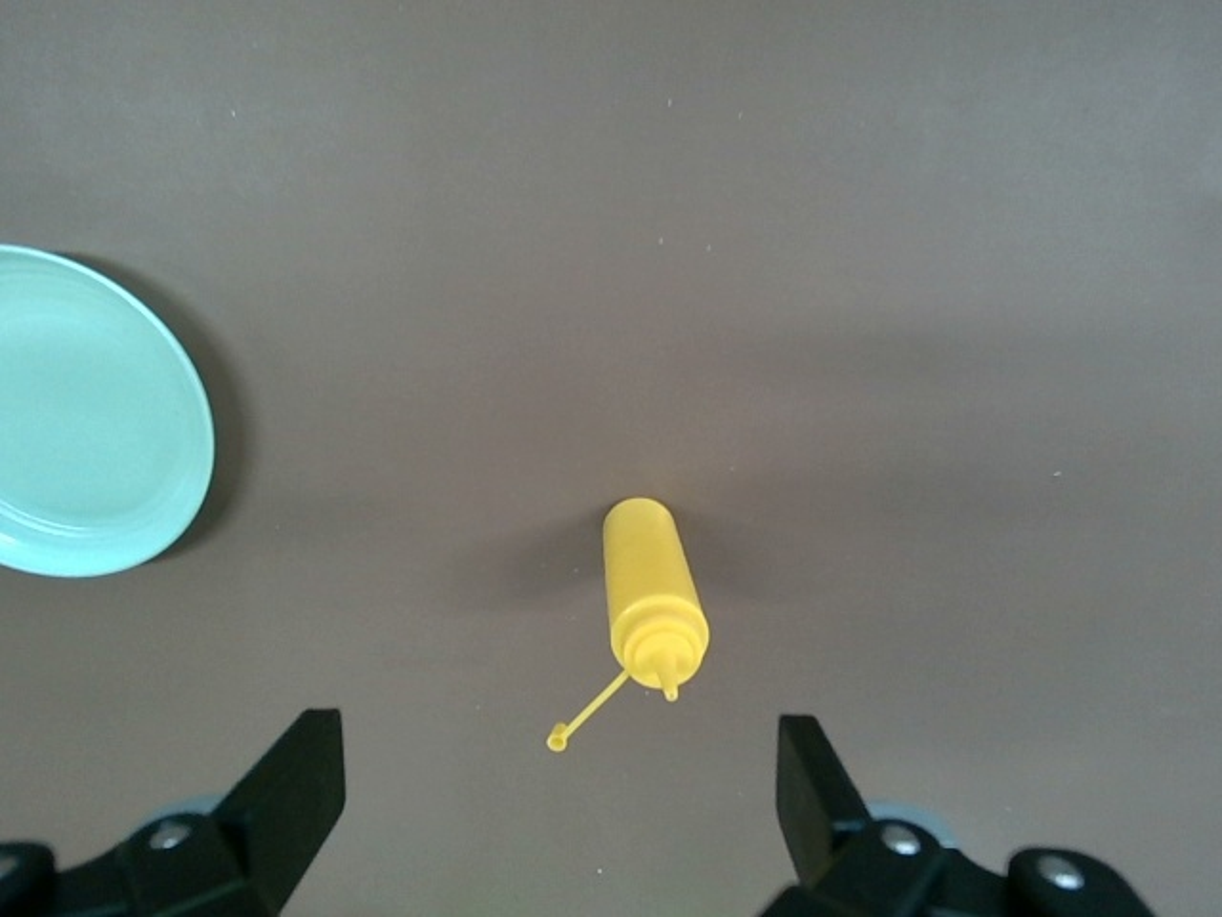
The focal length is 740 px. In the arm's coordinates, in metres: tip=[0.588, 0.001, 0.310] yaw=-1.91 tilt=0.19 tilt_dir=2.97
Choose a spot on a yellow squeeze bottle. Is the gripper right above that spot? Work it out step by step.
Yellow squeeze bottle: at (659, 629)
Going straight down, the gripper lands at: (576, 411)
Offset right in the picture ~ 0.037 m
Offset up in the picture ~ -0.073 m
Picture right, in the arm's axes = (cos(yaw), sin(yaw)) = (cos(-1.91), sin(-1.91)) = (-0.333, -0.943)
Picture up, in the arm's axes = (-sin(yaw), cos(yaw)) = (0.943, -0.333)
Move = offset right * picture right + offset up * picture up = 0.037 * (-0.333, -0.943) + (-0.073) * (0.943, -0.333) = (-0.081, -0.011) m
Target = tip + move = (0.588, 0.001) + (-0.081, -0.011) = (0.507, -0.010) m
Distance to move = sqrt((-0.081)**2 + (-0.011)**2) = 0.082 m
Lined up (within 0.02 m)? 0.082 >= 0.02, so no
